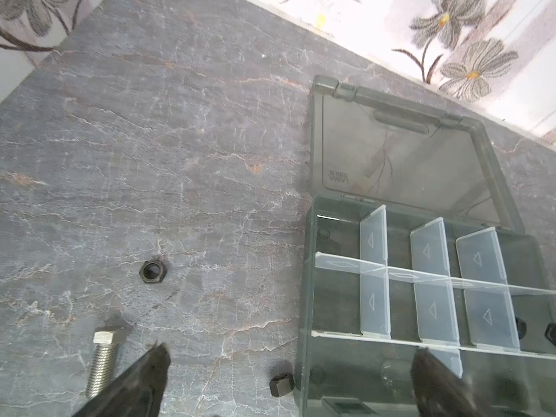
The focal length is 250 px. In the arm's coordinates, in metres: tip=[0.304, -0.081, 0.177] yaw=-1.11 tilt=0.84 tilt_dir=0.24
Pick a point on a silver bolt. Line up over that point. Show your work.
Silver bolt: at (103, 360)
Spot straight below the gripper: (245, 332)
Gap right in the image: about -0.118 m
Gap up in the image: about -0.017 m
Image right, in the arm's axes = (cos(yaw), sin(yaw)) = (cos(-1.11), sin(-1.11)) = (0.445, -0.896)
Image up, in the arm's axes = (-sin(yaw), cos(yaw)) = (0.896, 0.445)
Move = gap right * image right + gap up * image up = -0.118 * (0.445, -0.896) + (-0.017) * (0.896, 0.445) = (-0.068, 0.098) m
Goal = tip + move = (0.304, -0.081) + (-0.068, 0.098) = (0.236, 0.017) m
Length of the move = sqrt((-0.068)^2 + 0.098^2) = 0.119 m
Lined up before the move (within 0.02 m)? 0.119 >= 0.02, so no
